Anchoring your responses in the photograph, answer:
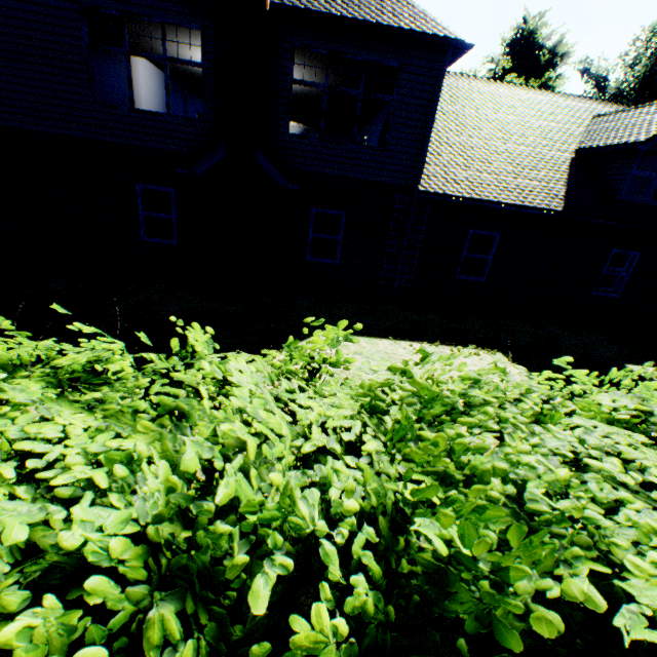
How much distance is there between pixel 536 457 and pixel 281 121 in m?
9.91

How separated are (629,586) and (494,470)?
0.53 meters

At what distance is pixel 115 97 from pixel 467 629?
17382mm

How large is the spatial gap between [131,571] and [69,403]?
1.21 metres

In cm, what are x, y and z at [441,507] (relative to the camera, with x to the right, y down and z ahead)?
(44, 69, 127)

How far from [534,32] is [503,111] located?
3697cm

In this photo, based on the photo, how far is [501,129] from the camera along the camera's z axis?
11562 mm

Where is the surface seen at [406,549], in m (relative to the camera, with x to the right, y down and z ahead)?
(0.38, 1.09, 1.62)

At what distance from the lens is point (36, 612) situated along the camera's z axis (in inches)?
37.6

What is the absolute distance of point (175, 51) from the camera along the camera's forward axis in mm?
11398

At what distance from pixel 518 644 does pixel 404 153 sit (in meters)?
10.4

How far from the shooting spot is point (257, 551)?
1394 mm

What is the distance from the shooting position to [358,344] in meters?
7.80

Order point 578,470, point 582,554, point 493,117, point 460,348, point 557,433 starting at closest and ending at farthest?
point 582,554 → point 557,433 → point 578,470 → point 460,348 → point 493,117

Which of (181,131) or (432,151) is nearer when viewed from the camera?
(181,131)

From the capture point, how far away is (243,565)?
45.1 inches

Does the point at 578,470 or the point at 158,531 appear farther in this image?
the point at 578,470

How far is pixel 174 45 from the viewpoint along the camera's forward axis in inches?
425

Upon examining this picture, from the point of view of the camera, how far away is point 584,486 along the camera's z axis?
1.68 meters

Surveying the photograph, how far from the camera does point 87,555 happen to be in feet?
3.61

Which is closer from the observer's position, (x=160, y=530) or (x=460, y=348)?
(x=160, y=530)

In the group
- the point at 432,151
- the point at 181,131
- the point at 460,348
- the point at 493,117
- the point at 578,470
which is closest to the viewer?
the point at 578,470

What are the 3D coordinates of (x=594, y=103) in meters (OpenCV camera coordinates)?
(10.85, -9.18, 13.38)
